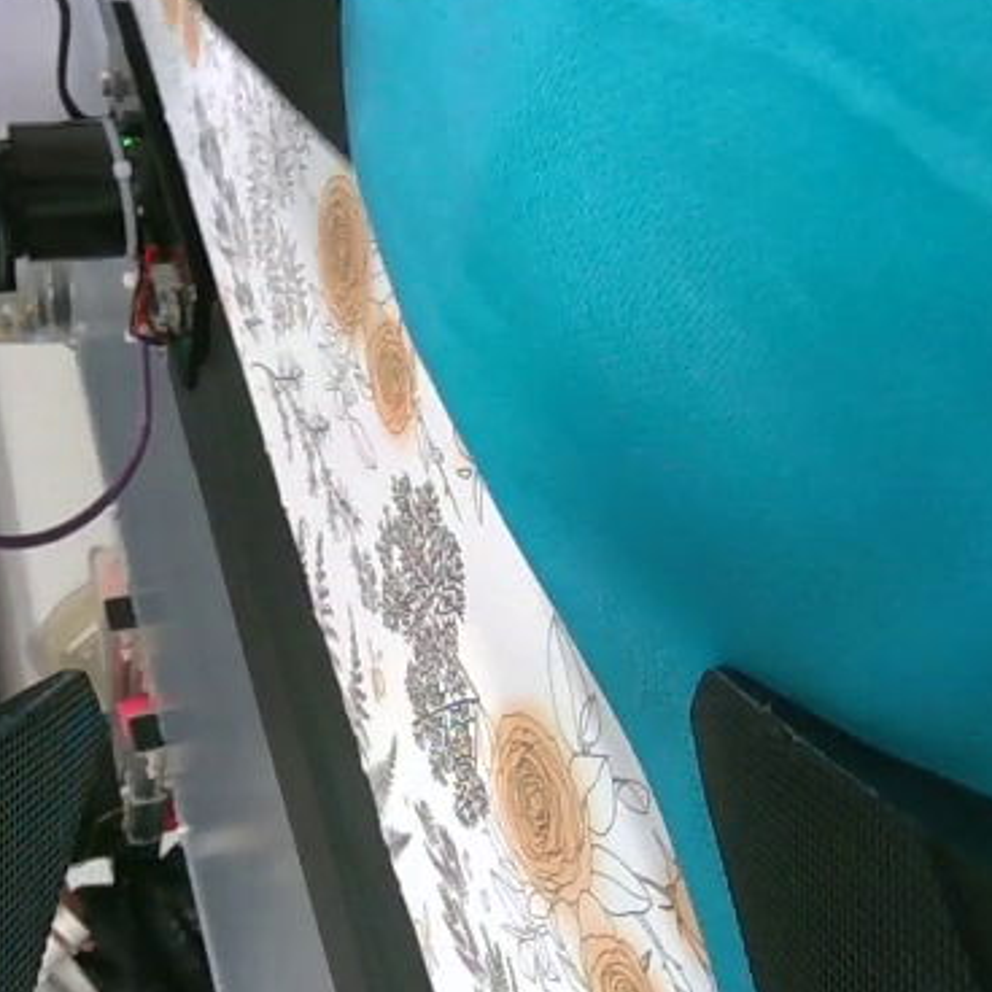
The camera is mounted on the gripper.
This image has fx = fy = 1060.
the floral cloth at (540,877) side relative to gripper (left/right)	Right.
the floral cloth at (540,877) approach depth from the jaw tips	0.9 centimeters.
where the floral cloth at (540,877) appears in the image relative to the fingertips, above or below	Below.
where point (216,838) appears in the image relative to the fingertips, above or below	Below.
